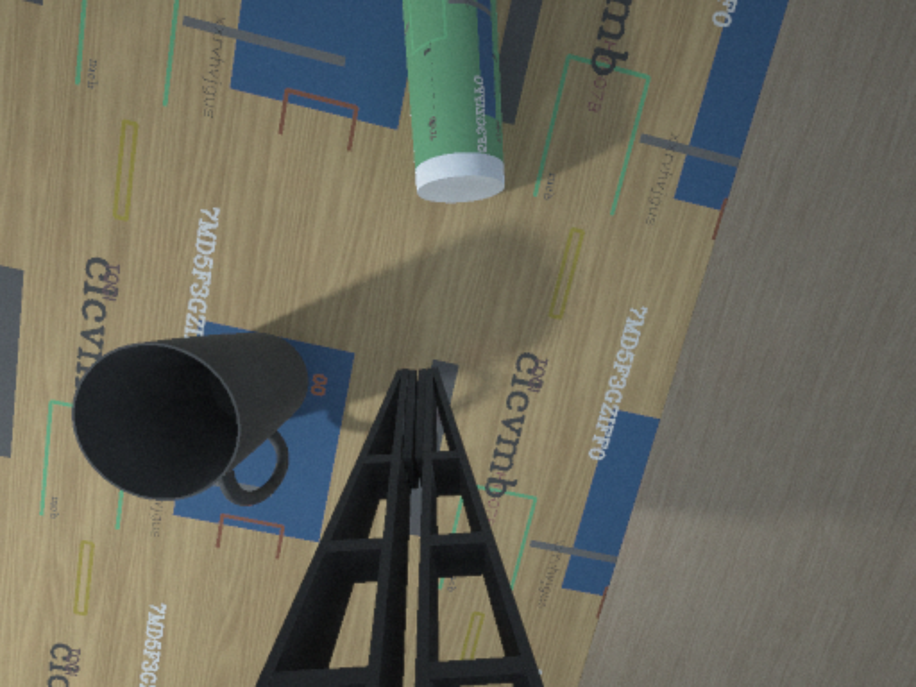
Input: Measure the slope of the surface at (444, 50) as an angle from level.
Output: 11°
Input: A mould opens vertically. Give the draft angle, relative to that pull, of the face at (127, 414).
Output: 2°
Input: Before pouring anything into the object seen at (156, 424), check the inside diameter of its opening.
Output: 10 cm
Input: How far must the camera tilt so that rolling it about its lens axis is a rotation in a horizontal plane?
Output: 8°
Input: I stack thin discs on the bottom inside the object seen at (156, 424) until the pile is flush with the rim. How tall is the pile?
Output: 11 cm
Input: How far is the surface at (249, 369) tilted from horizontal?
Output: 88°
